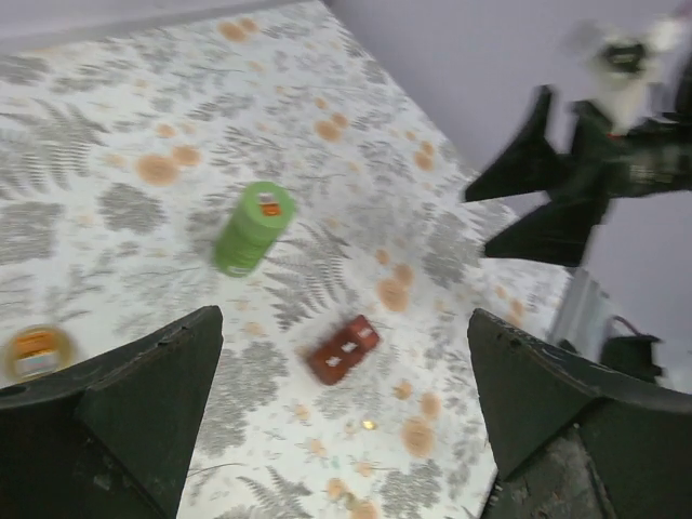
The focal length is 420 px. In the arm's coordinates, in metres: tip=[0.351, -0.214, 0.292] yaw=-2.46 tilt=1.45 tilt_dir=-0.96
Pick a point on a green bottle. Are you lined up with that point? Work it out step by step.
Green bottle: pixel (265, 210)
Spot straight below the gripper: (191, 439)
Offset right in the image ≈ 0.009 m
Offset up in the image ≈ 0.174 m
Image right, in the arm's axes = (cos(yaw), sin(yaw)) = (cos(-2.46), sin(-2.46)) = (-0.777, -0.630)
Image up, in the arm's axes = (-sin(yaw), cos(yaw)) = (0.630, -0.777)
Move = offset right × image right + offset up × image up = 0.009 × (-0.777, -0.630) + 0.174 × (0.630, -0.777) = (0.103, -0.141) m
New position = tip + move = (0.351, -0.214) + (0.103, -0.141) = (0.454, -0.355) m
Length of the move = √(0.103² + (-0.141)²) = 0.175 m
Lined up (within 0.02 m)? 0.175 ≥ 0.02, so no
